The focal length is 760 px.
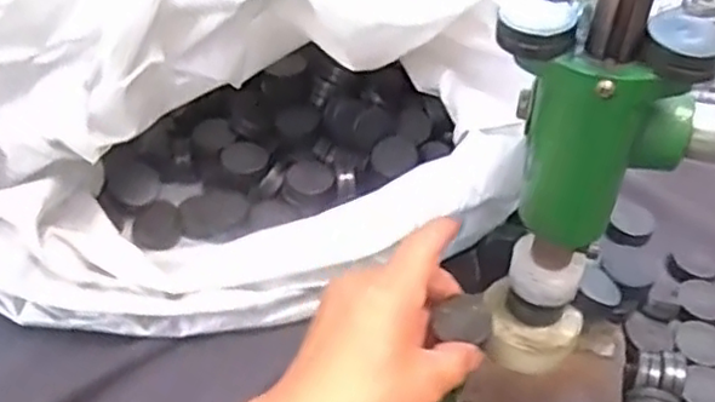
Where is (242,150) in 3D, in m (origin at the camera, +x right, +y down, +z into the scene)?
(-0.081, -0.036, 0.543)

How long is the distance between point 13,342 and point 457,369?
0.27 m

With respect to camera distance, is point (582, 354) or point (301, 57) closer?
point (582, 354)

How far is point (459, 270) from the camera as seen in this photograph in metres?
0.48

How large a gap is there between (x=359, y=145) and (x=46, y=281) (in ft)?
0.72

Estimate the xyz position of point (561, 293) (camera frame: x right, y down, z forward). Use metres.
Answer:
(0.108, 0.049, 0.402)

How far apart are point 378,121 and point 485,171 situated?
4.65 inches

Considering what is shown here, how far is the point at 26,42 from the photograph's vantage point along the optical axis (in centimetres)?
44.2

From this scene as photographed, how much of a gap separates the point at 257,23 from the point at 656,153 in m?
0.26

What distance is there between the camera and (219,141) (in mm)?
544

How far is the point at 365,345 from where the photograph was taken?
0.35 metres

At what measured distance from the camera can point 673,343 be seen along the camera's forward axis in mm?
469

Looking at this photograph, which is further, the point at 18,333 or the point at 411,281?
the point at 18,333

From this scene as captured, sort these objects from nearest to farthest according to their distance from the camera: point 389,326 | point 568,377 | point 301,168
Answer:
1. point 389,326
2. point 568,377
3. point 301,168

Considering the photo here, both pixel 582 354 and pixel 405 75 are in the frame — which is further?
pixel 405 75

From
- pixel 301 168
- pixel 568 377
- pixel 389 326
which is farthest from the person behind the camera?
pixel 301 168

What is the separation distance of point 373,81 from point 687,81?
28.9 cm

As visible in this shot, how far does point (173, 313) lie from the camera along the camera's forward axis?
46.3cm

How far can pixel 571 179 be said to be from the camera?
35.8 centimetres

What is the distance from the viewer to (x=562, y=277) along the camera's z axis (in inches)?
15.83

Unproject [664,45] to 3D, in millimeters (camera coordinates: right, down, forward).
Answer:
(123, -62, 303)

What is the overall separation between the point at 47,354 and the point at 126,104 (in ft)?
0.52

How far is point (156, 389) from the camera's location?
46.1cm
